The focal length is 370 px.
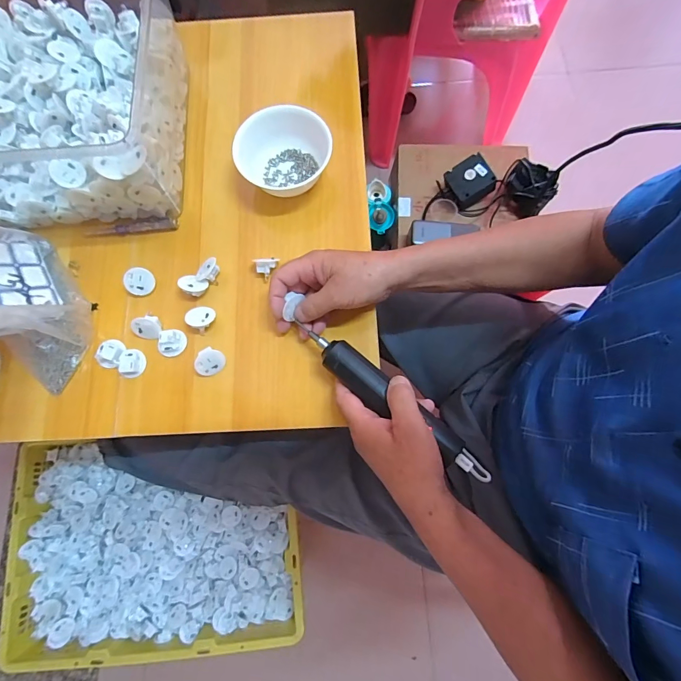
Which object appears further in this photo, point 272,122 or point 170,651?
point 170,651

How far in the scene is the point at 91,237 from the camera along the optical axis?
0.471m

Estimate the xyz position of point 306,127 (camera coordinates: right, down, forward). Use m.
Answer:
(-0.041, -0.262, 0.459)

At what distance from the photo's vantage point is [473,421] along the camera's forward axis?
1.548 ft

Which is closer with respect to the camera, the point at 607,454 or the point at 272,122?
the point at 607,454

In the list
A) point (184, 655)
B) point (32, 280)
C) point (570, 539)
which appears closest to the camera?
point (570, 539)

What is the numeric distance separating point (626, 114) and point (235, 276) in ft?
4.343

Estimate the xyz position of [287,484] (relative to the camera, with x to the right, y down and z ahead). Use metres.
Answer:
(-0.068, 0.184, 0.479)

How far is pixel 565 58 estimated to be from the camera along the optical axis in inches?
43.32

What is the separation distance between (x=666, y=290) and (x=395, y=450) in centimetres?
23.2

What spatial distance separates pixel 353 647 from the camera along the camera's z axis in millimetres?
781

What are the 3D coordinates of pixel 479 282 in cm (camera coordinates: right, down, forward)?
(15.1, -6.3, 40.5)

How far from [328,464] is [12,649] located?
0.619m

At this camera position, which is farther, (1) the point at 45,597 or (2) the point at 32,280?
(1) the point at 45,597

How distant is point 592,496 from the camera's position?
285 mm

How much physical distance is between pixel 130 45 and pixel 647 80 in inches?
56.10

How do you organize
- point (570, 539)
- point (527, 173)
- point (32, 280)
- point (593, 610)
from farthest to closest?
point (527, 173) → point (32, 280) → point (570, 539) → point (593, 610)

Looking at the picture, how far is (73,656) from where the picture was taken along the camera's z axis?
1.928 ft

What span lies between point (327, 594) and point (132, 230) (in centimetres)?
80.2

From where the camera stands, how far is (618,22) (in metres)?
1.126

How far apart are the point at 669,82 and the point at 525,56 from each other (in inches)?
28.37

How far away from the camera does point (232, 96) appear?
1.964ft

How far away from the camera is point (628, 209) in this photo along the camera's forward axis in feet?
1.086
